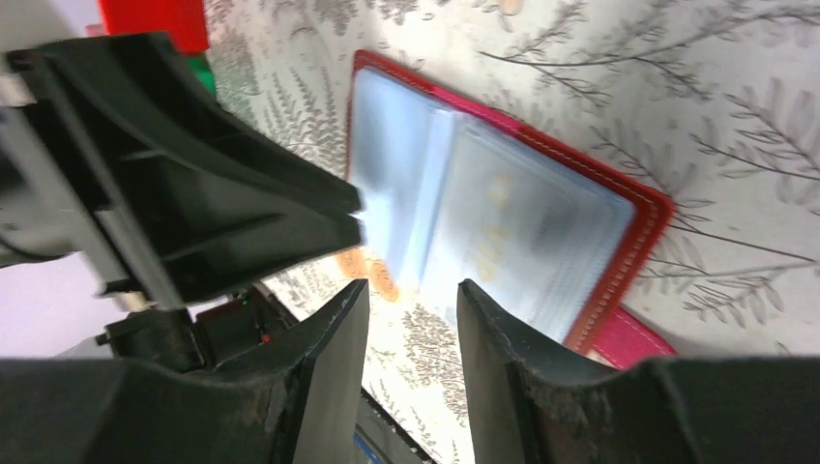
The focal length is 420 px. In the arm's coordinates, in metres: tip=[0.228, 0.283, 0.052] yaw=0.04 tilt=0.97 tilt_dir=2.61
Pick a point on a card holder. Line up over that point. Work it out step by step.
Card holder: pixel (496, 208)
Going straight down, the gripper lands at: (485, 256)
Offset right in the picture: about 0.003 m
Offset up in the picture: about 0.022 m
Picture right, in the arm's axes = (cos(yaw), sin(yaw)) = (cos(0.04), sin(0.04)) = (0.999, 0.040)
Picture up, in the arm's axes = (-sin(yaw), cos(yaw)) = (-0.040, 0.999)
Move = offset right * picture right + offset up * picture up = 0.003 * (0.999, 0.040) + 0.022 * (-0.040, 0.999) = (0.002, 0.022) m
Goal = tip + move = (0.228, 0.283) + (0.002, 0.022) = (0.230, 0.305) m
Length of the move = sqrt(0.002^2 + 0.022^2) = 0.022 m
Lined up before the move (within 0.02 m)? 0.022 >= 0.02, so no
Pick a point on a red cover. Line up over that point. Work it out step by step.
Red cover: pixel (653, 205)
Going straight down, the gripper lands at: (485, 256)
Offset right in the picture: about 0.055 m
Offset up in the picture: about 0.036 m
Picture right, in the arm's axes = (cos(yaw), sin(yaw)) = (cos(0.04), sin(0.04)) = (0.999, 0.040)
Picture up, in the arm's axes = (-sin(yaw), cos(yaw)) = (-0.040, 0.999)
Move = offset right * picture right + offset up * picture up = 0.055 * (0.999, 0.040) + 0.036 * (-0.040, 0.999) = (0.054, 0.038) m
Goal = tip + move = (0.228, 0.283) + (0.054, 0.038) = (0.282, 0.321) m
Length of the move = sqrt(0.054^2 + 0.038^2) = 0.066 m
Lined up before the move (within 0.02 m)? 0.066 >= 0.02, so no
